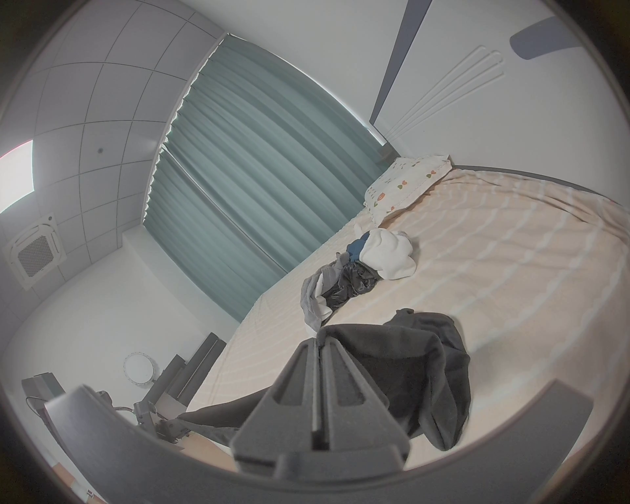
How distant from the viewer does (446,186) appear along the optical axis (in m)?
0.510

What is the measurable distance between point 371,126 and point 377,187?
619 mm

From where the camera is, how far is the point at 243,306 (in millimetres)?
2655

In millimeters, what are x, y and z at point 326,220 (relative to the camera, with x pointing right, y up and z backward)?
(131, 332, -1753)

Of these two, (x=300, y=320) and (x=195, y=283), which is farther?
(x=195, y=283)

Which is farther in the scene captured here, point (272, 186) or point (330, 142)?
point (272, 186)

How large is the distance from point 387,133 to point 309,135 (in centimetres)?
80.5

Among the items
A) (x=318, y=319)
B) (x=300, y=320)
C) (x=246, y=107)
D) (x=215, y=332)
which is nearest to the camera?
(x=318, y=319)

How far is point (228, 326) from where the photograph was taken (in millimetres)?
2688

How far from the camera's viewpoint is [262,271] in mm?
2211

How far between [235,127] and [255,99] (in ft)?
1.175

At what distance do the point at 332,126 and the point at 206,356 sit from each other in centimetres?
340.5

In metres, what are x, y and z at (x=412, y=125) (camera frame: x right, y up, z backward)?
(0.421, 0.544, -0.556)

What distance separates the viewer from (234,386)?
2.054 feet

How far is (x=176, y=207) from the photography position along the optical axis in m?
2.023

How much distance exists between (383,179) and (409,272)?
2.705 feet

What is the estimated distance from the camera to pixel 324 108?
1272 mm

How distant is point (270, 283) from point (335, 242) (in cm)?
140.6

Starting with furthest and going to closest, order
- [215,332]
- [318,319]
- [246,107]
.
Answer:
[215,332], [246,107], [318,319]

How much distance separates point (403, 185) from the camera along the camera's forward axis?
0.648m

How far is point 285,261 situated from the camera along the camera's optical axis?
6.800ft

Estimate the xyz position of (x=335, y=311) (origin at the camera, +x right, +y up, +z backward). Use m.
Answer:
(0.071, -0.197, -0.546)

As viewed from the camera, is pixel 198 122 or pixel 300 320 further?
pixel 198 122
